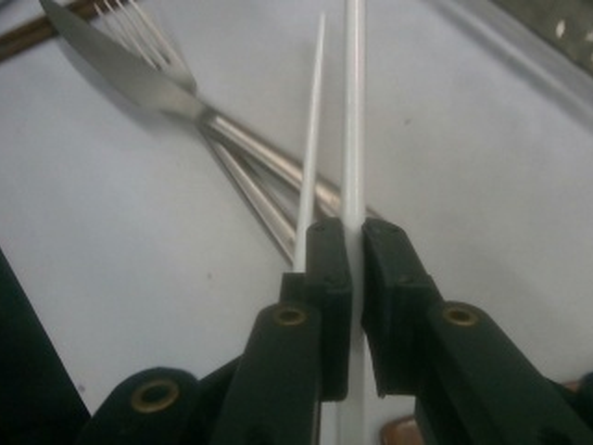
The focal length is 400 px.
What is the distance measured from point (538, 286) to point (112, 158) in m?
0.205

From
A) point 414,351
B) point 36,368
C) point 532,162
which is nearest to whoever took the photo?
point 414,351

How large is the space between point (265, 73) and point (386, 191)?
0.090 metres

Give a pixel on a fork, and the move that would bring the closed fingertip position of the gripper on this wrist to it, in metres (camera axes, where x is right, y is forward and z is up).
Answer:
[147, 38], offset (-0.097, 0.114, 0.111)

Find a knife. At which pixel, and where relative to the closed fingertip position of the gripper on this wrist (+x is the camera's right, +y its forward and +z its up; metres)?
(123,69), offset (-0.100, 0.091, 0.085)

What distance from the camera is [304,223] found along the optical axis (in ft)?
0.580

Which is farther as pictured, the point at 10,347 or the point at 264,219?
the point at 10,347

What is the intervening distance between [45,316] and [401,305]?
0.563 ft

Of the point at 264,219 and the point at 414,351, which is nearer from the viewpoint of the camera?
the point at 414,351

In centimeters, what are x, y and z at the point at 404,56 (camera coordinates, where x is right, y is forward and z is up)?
(5.5, 20.2, 8.4)

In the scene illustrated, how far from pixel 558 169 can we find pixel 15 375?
276mm

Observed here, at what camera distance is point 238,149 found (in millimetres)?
191

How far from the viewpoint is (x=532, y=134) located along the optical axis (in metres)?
0.179

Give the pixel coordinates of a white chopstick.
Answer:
(351, 112)

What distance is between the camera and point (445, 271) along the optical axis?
0.165 metres

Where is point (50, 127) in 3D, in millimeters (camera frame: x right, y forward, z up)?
(-129, 217, 50)

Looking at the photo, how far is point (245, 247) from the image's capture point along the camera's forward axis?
0.593ft

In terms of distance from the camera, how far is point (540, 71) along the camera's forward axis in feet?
0.619

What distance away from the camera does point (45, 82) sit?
227mm

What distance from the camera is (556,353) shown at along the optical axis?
0.490 ft
